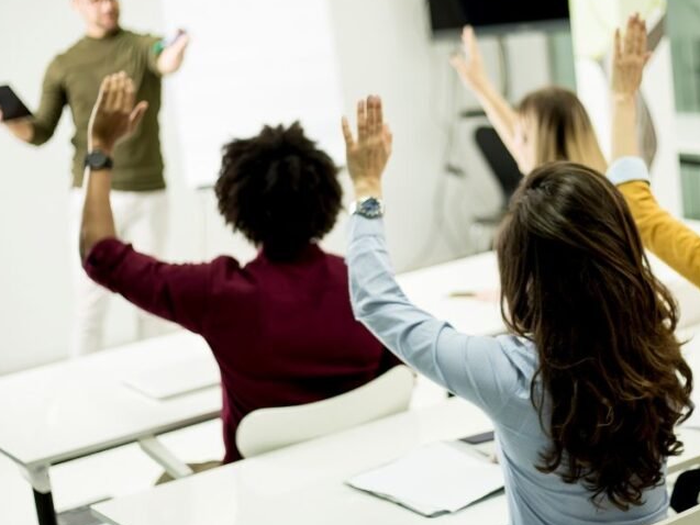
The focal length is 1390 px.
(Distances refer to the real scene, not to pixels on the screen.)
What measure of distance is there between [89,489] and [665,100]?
2697 millimetres

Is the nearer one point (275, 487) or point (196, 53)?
point (275, 487)

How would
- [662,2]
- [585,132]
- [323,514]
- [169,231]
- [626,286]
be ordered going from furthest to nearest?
[169,231] → [662,2] → [585,132] → [323,514] → [626,286]

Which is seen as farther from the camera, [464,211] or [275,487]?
[464,211]

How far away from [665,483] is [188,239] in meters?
4.84

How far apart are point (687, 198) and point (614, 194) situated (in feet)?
14.6

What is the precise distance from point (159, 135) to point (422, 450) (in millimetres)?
3672

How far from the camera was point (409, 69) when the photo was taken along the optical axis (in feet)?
24.4

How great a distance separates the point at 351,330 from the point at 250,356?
23cm

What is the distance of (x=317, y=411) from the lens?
296cm

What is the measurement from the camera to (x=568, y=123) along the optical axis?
386 cm

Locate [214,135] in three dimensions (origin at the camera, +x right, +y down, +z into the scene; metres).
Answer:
(-0.66, -0.62, 6.83)

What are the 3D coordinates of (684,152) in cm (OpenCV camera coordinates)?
(151, -50, 619)

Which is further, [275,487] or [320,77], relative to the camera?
[320,77]

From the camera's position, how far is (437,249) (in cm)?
771

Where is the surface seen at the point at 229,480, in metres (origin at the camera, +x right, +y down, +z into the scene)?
(-0.24, 0.44, 2.81)

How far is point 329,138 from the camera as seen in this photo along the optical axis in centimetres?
712

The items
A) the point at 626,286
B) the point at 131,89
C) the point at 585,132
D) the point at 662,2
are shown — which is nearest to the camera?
the point at 626,286

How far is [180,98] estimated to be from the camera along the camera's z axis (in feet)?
22.1

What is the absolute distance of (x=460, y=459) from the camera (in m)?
2.75

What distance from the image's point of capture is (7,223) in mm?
6392

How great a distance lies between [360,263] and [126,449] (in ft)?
10.8

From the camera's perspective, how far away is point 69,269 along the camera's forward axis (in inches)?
258
